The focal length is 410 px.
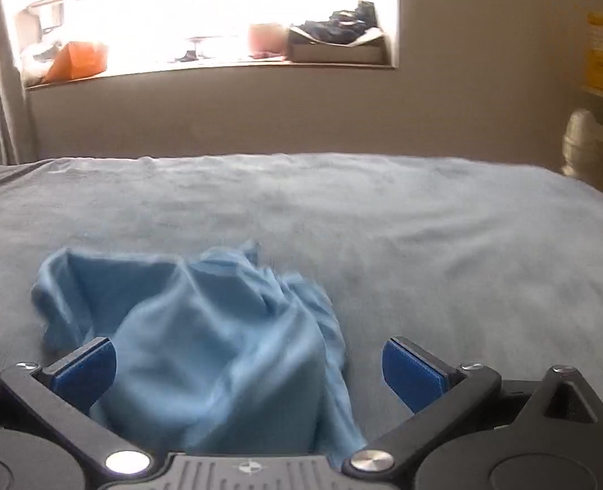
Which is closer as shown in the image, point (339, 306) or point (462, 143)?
point (339, 306)

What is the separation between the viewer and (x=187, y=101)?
1.34 metres

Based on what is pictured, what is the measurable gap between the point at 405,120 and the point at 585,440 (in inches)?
53.86

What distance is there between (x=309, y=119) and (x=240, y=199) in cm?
91.9

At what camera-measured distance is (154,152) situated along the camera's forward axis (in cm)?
141.6

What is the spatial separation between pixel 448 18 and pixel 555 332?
1.20m

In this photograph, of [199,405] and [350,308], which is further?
[350,308]

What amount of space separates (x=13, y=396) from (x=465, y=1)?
1464mm

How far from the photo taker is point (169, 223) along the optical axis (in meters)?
0.45

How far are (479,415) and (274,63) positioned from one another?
4.492 ft

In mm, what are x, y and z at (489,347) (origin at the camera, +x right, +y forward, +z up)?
(142, 286, -76)

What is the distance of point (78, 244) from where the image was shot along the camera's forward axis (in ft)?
1.31

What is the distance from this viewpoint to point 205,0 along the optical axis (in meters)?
1.75

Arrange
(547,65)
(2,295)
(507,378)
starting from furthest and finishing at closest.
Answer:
(547,65)
(2,295)
(507,378)

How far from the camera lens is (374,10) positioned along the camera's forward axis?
1.48 m

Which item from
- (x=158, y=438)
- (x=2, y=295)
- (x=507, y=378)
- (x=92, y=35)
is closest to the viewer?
(x=158, y=438)

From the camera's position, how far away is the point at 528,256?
15.85 inches

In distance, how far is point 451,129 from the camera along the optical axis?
51.46 inches

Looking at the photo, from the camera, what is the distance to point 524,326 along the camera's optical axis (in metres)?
0.31

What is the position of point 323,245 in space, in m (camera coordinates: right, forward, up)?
(0.022, 0.413, -0.001)

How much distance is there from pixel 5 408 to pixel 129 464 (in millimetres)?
39

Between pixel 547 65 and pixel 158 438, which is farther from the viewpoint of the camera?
pixel 547 65

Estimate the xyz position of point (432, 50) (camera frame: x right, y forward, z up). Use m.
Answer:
(0.441, 1.212, 0.622)
